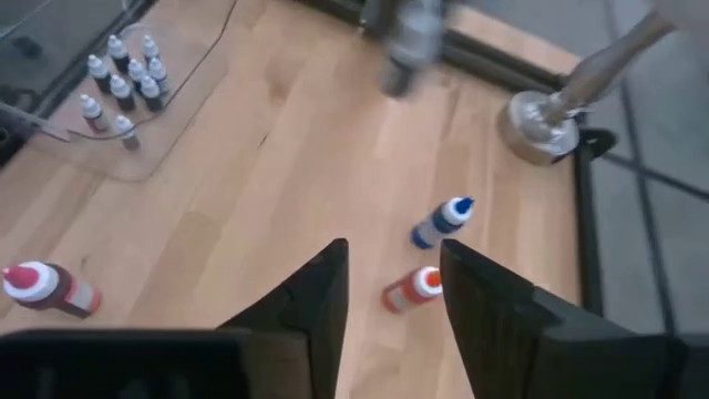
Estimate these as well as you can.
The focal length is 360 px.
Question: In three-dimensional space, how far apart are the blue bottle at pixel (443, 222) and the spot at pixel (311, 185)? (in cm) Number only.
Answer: 17.1

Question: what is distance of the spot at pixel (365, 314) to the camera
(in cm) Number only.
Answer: 40.9

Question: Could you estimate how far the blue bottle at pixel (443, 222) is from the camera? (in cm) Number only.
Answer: 40.0

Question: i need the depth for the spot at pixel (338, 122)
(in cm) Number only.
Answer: 51.7

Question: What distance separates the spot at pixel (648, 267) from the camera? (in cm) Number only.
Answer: 168.1

